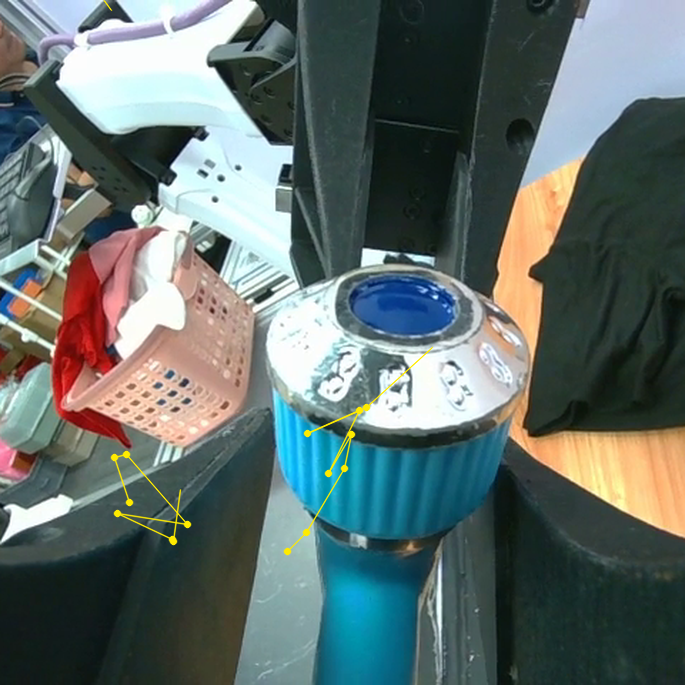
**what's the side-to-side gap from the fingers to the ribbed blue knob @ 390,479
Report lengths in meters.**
0.006 m to the right

